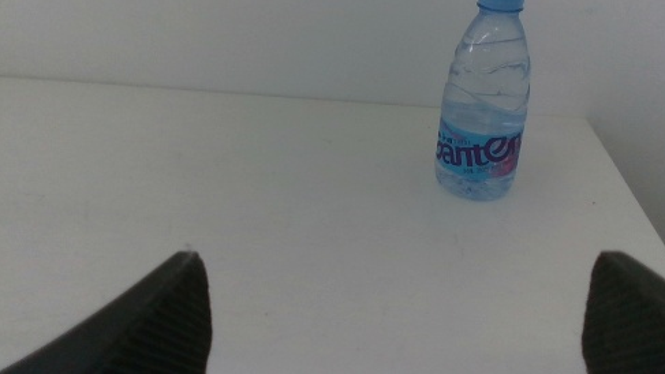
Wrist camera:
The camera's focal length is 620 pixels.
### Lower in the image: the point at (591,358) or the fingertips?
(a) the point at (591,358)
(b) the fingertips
a

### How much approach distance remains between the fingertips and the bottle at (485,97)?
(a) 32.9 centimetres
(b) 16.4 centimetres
a

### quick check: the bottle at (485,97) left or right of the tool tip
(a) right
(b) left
a

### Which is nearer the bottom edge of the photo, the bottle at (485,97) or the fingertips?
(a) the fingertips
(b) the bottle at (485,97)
a

